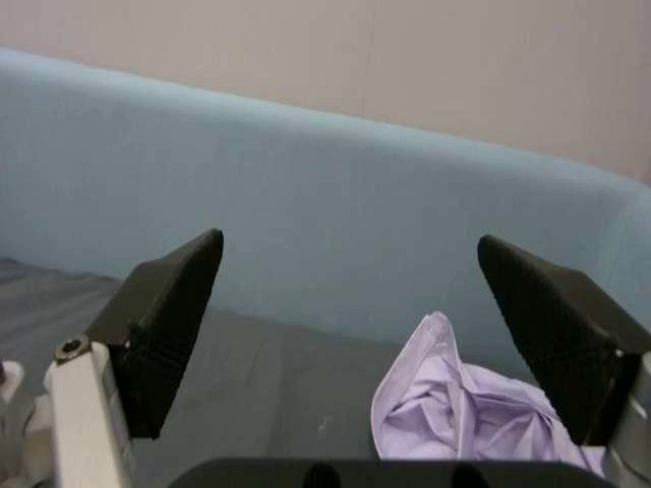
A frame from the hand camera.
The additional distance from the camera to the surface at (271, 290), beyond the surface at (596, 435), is 71.5 cm.
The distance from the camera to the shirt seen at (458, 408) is 45.6 cm.
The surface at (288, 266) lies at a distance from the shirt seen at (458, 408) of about 44.4 cm.
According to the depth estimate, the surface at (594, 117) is 80.1 cm from the camera.
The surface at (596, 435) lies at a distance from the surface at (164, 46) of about 96.6 cm.
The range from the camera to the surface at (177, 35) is 81.3 cm.
